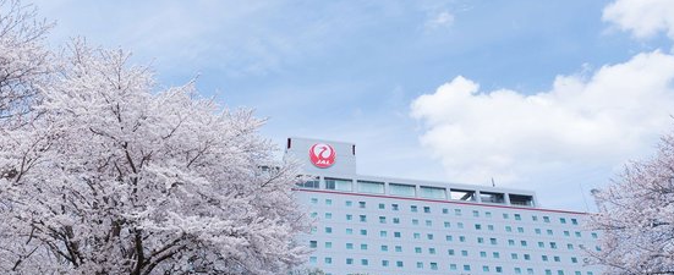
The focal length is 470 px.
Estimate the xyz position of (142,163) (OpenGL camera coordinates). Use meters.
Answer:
(-4.50, -0.60, -10.83)

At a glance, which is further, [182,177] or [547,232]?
[547,232]

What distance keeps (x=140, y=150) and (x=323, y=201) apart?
4756cm

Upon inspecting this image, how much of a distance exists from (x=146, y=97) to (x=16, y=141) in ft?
8.97

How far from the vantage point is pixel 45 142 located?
31.3ft

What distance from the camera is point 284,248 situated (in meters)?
11.1

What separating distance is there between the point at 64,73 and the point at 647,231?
67.3 ft

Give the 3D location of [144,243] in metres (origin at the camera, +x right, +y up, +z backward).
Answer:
(-4.85, -2.69, -11.82)

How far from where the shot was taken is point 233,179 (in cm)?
1360

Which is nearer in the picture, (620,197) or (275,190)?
(275,190)

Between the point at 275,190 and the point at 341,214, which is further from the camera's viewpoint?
the point at 341,214

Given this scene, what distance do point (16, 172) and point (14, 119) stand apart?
3407mm

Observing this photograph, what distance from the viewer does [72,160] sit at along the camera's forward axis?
10.2 metres

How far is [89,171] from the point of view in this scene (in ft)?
35.9

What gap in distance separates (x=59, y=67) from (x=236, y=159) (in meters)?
5.51

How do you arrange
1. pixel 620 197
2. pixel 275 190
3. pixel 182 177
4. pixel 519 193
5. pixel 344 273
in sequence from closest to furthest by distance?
pixel 182 177
pixel 275 190
pixel 620 197
pixel 344 273
pixel 519 193

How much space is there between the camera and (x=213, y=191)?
481 inches

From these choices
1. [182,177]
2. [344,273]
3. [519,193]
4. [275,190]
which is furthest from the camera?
[519,193]

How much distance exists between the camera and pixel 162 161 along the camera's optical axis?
11213 millimetres

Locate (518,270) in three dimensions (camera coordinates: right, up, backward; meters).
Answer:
(22.89, -16.86, -58.48)

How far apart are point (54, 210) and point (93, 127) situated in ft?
6.41

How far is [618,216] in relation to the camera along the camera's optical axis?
18.0m

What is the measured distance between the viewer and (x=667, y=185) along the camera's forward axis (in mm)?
17304
